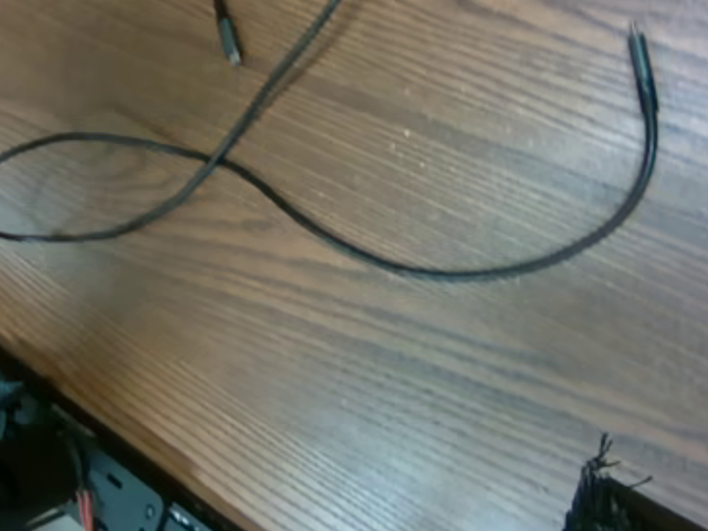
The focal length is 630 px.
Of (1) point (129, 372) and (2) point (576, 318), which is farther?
(1) point (129, 372)

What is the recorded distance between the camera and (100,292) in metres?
0.460

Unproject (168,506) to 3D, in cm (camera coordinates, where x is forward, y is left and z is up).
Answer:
(42.5, 13.0, -16.9)

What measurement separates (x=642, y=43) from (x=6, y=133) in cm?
45.1

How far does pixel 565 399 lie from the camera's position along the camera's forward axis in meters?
0.342

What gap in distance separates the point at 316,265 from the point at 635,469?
0.199 metres

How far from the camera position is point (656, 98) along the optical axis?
314 mm

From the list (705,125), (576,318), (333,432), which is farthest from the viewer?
(333,432)

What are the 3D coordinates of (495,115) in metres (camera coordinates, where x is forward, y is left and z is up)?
(0.342, -0.071, 0.078)

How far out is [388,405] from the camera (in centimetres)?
38.0

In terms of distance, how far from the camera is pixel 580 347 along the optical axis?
13.25 inches

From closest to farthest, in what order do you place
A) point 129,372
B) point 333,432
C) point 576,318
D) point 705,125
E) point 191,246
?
point 705,125
point 576,318
point 333,432
point 191,246
point 129,372

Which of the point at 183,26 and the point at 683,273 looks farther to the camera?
the point at 183,26

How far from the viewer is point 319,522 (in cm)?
40.4

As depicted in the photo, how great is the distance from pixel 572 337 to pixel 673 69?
134 mm

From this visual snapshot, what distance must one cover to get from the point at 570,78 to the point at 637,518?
11.01 inches

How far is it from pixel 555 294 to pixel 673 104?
103 mm

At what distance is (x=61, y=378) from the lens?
486mm

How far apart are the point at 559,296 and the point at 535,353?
0.032m

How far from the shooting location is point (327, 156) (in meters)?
0.380

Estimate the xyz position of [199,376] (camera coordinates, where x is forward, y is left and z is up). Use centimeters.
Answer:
(43.1, 10.9, -7.8)

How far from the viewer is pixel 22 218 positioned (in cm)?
48.6
